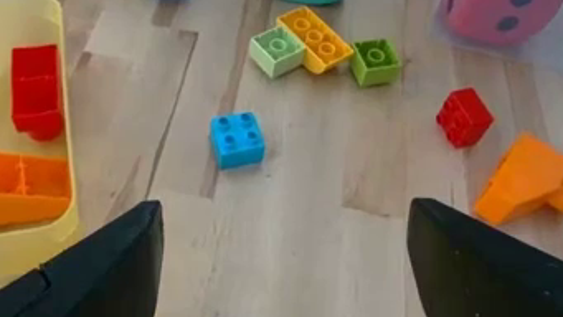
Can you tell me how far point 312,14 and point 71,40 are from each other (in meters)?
0.203

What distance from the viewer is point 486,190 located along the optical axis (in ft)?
1.252

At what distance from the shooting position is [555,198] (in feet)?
1.260

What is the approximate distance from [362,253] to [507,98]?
202 mm

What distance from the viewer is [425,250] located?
102 mm

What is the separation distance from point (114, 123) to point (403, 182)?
216 millimetres

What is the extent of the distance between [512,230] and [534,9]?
0.593 feet

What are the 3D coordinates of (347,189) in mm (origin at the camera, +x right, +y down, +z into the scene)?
(46, 21, 386)

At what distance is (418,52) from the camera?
1.559 ft

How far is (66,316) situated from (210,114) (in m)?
0.350

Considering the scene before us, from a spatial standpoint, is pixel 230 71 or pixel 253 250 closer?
pixel 253 250

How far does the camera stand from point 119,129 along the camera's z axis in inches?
15.19

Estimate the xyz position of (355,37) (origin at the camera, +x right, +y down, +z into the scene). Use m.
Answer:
(0.065, -0.108, 0.474)

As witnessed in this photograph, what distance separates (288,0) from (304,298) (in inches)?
10.89

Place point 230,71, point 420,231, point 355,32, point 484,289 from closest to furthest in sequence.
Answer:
point 484,289, point 420,231, point 230,71, point 355,32

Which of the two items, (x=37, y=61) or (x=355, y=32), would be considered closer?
(x=37, y=61)

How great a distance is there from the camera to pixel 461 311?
9.1 cm

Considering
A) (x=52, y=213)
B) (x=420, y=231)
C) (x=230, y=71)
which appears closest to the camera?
(x=420, y=231)

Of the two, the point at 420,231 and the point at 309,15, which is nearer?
the point at 420,231

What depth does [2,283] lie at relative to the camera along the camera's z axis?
312 millimetres

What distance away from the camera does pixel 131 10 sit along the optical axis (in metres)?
0.455

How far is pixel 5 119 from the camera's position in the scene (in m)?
0.376

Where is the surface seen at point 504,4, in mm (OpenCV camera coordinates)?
(179, -125, 436)
